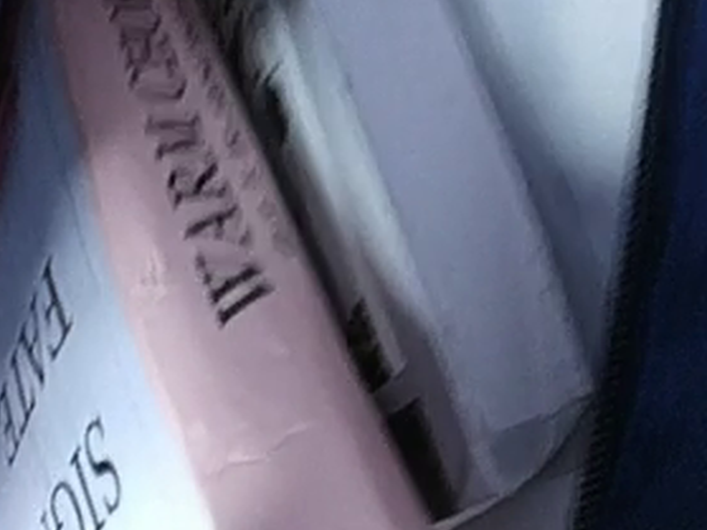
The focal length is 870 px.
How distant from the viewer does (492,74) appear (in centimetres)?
19.0

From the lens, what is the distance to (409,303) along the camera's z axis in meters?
0.14

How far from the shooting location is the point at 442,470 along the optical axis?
14.0 cm

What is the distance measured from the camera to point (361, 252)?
5.89 inches

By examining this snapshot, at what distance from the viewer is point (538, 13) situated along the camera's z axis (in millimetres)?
180

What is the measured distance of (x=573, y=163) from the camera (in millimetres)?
176

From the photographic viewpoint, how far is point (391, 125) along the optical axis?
0.15 meters

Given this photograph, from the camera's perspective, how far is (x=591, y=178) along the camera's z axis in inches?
6.83

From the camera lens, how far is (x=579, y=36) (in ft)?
0.57
